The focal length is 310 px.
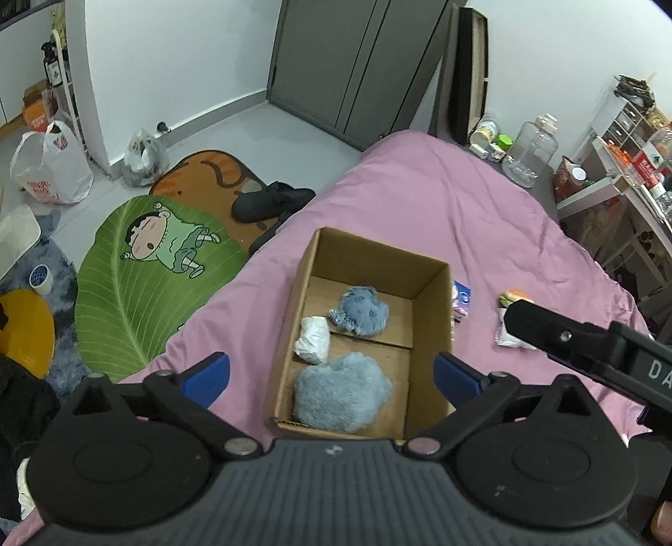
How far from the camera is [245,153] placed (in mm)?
1206

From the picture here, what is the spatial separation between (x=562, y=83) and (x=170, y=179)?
148.1cm

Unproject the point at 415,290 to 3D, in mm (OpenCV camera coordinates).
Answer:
(105, 14, 386)

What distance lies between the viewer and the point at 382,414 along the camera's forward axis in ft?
1.065

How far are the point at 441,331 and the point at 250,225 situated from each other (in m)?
0.816

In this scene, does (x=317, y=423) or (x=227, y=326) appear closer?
(x=317, y=423)

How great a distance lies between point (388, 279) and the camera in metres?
0.379

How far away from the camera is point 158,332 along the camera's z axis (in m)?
0.739

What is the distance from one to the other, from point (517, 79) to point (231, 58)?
117.0 centimetres

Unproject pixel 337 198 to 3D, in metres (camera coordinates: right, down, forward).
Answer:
(0.009, -0.128, 0.484)

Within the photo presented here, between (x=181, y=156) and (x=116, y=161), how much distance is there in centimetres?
28.2

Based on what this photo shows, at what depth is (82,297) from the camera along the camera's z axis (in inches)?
27.76

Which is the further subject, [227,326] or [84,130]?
[84,130]

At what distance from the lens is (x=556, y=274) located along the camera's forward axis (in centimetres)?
52.7

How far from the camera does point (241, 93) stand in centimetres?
129.7

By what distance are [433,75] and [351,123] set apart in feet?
1.545

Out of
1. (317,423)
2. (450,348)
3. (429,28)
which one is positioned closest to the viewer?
(317,423)

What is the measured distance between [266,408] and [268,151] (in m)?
1.203

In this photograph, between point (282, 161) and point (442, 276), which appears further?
point (282, 161)

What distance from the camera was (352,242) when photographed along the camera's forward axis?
336mm

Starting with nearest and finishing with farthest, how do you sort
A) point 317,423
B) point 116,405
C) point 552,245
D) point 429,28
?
point 116,405 < point 317,423 < point 552,245 < point 429,28

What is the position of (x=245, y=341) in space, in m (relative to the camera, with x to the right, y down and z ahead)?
(-0.095, 0.067, 0.327)

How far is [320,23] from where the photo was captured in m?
1.033
